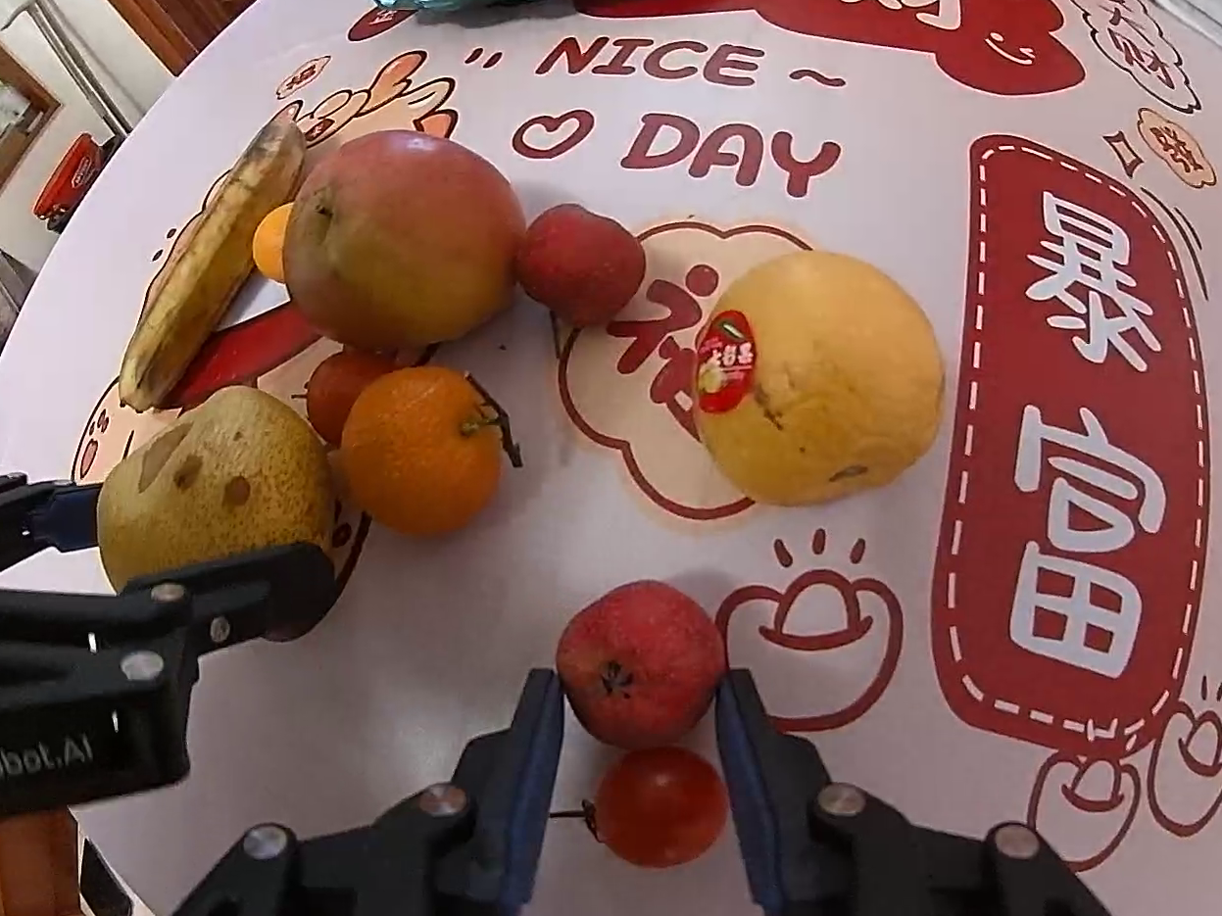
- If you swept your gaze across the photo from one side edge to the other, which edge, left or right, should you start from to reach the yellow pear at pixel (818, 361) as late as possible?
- Left.
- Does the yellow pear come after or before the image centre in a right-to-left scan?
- Before.
